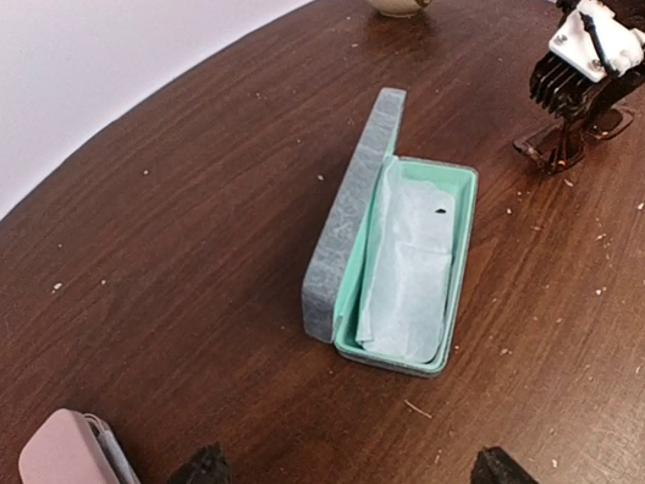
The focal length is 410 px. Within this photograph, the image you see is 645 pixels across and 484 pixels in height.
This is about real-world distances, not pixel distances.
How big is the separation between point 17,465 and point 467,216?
1.272ft

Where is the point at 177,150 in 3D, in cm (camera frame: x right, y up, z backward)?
(-14.5, 9.1, -38.8)

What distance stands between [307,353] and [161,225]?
173 millimetres

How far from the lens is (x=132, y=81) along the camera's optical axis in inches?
18.33

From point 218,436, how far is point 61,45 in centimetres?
44.4

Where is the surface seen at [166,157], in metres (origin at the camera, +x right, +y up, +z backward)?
(-0.155, 0.085, -0.385)

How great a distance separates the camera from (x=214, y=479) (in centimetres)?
8.3

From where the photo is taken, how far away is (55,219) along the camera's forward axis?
36.6 cm

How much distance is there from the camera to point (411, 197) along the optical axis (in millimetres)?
300

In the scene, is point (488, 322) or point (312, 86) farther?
point (312, 86)

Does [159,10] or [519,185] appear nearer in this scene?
[519,185]

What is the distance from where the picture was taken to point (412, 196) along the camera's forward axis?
30.0cm

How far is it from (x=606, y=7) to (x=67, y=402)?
46.4 cm

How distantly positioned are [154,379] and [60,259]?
0.561ft

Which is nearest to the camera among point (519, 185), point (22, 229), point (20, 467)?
point (20, 467)

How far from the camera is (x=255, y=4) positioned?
1.746 feet

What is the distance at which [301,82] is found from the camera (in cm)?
42.2

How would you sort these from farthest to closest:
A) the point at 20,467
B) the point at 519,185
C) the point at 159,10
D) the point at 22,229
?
the point at 159,10 → the point at 22,229 → the point at 519,185 → the point at 20,467

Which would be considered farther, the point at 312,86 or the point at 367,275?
the point at 312,86

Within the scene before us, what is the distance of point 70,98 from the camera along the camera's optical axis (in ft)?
1.36

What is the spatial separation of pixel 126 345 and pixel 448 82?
381mm

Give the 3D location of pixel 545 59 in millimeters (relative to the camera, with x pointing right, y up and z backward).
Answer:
(126, 107, -197)

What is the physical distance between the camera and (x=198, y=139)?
392mm
